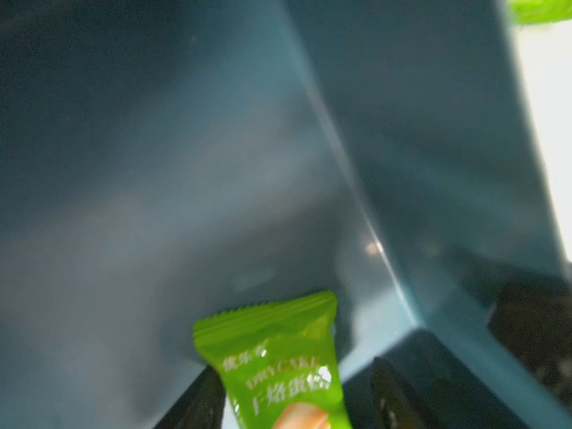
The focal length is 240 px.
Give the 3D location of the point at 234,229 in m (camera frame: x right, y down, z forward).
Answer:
(-0.020, 0.005, 0.091)

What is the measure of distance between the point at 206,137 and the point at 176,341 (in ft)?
0.241

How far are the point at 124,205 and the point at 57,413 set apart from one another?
0.076 metres

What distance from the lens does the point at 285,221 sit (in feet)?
0.314

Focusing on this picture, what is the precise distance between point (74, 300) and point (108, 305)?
0.035ft

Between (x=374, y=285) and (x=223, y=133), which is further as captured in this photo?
(x=374, y=285)

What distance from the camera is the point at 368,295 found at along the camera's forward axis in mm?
109

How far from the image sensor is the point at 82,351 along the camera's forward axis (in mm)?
82

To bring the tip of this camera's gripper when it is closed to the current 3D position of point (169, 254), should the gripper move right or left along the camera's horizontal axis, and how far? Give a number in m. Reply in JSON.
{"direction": "left", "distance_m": 0.039}

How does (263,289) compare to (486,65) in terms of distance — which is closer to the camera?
(486,65)

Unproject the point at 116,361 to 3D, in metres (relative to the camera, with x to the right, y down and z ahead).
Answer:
(-0.063, 0.052, 0.085)

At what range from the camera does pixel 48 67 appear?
0.237 feet

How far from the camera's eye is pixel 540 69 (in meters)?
0.121

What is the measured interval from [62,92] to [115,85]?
16mm

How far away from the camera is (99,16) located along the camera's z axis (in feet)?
0.244

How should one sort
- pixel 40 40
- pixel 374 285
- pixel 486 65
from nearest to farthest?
pixel 486 65
pixel 40 40
pixel 374 285

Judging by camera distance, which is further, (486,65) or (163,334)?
(163,334)

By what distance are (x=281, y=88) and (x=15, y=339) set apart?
123mm

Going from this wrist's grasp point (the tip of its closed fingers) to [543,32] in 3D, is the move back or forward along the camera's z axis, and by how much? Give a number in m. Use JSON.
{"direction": "forward", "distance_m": 0.026}

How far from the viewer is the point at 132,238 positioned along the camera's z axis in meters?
0.082

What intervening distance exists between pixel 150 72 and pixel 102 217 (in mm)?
49

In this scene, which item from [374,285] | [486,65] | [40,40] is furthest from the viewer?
[374,285]

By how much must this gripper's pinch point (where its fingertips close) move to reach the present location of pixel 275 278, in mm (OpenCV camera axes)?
(0, -28, 3)

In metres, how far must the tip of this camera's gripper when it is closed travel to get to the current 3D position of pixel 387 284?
0.058

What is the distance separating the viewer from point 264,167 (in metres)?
0.091

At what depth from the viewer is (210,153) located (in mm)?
86

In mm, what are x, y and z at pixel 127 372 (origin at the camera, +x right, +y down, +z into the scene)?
(-60, 56, 87)
